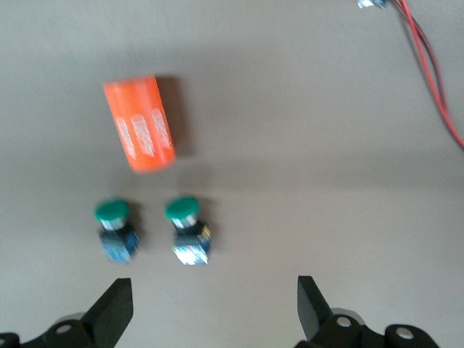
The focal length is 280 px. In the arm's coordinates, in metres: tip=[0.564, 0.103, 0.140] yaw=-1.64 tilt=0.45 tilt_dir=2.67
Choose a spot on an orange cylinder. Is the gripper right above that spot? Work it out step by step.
Orange cylinder: pixel (134, 98)
Spot straight below the gripper: (250, 168)
Offset right in the image ≈ -0.096 m
Offset up in the image ≈ 0.079 m
Image right, in the arm's axes = (cos(yaw), sin(yaw)) = (cos(-1.64), sin(-1.64)) = (-0.069, -0.998)
Image up, in the arm's axes = (-sin(yaw), cos(yaw)) = (0.998, -0.069)
Move = offset right × image right + offset up × image up = -0.096 × (-0.069, -0.998) + 0.079 × (0.998, -0.069) = (0.085, 0.090) m
Goal = tip + move = (0.564, 0.103) + (0.085, 0.090) = (0.649, 0.193) m
Distance to move = √(0.085² + 0.090²) = 0.124 m
Lined up (within 0.02 m)? 0.124 ≥ 0.02, so no
